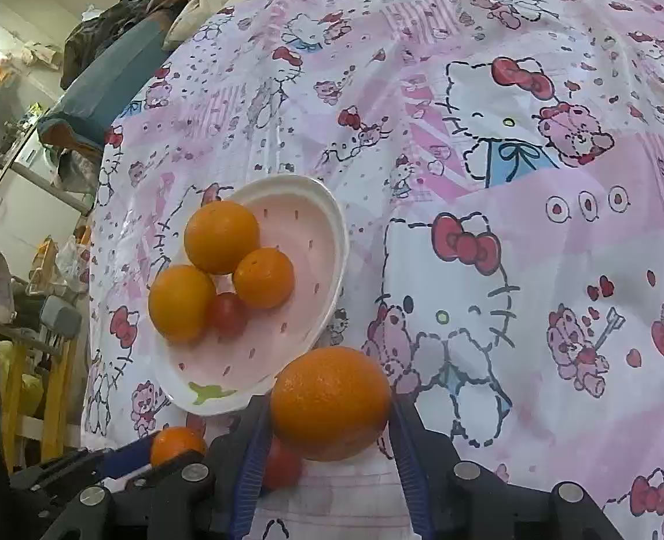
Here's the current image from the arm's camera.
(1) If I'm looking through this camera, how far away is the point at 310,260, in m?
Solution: 0.260 m
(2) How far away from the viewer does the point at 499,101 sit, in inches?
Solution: 8.9 in
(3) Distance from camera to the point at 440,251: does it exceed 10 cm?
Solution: yep
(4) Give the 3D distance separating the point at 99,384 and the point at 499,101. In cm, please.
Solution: 43.9 cm
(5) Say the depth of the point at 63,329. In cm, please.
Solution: 149.6 cm
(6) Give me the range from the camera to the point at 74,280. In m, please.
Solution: 1.640 m
